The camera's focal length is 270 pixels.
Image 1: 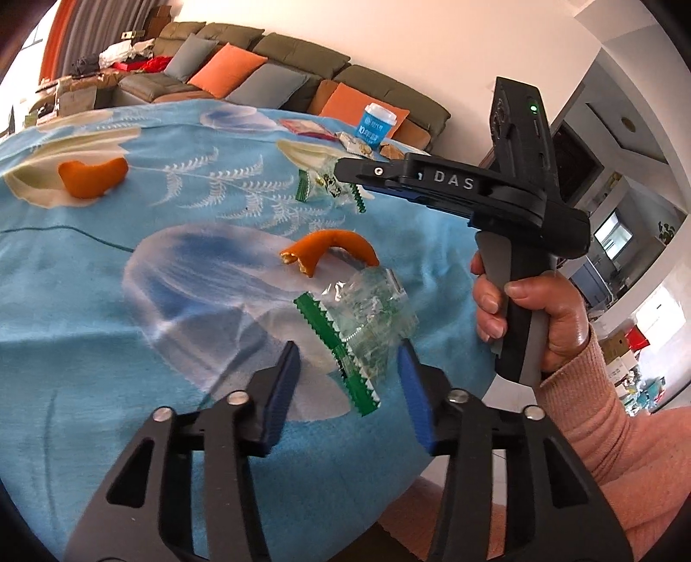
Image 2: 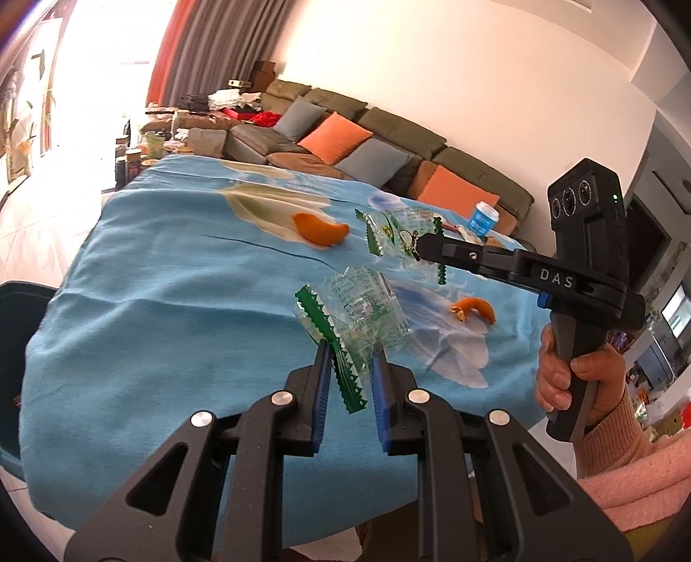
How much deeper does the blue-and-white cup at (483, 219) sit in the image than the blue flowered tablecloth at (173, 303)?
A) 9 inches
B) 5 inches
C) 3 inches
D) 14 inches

D

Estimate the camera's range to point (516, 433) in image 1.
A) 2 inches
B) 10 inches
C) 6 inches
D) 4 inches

A

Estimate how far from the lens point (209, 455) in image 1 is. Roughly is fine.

2 inches

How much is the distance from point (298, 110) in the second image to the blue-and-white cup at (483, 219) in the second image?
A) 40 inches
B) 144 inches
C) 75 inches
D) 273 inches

C

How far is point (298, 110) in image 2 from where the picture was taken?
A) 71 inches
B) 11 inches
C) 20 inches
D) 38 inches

A

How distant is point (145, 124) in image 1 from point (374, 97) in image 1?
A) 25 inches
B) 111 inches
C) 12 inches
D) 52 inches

D

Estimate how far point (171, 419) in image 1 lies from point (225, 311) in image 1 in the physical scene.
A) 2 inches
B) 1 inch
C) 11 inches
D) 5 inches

A

